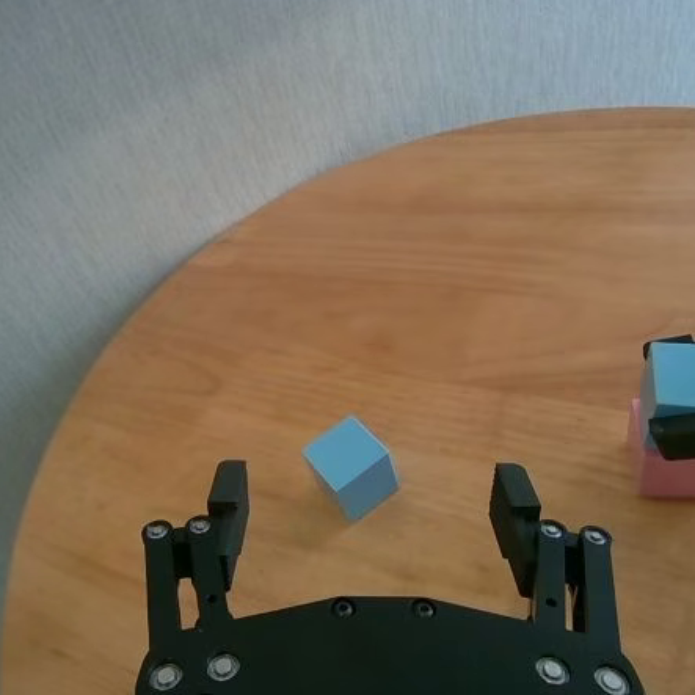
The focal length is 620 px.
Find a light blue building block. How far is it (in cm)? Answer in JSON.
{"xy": [350, 463], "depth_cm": 27.7}
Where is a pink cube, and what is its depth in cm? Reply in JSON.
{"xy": [664, 479], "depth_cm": 25.2}
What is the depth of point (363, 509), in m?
0.29
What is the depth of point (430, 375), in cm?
34.3
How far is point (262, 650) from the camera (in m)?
0.11
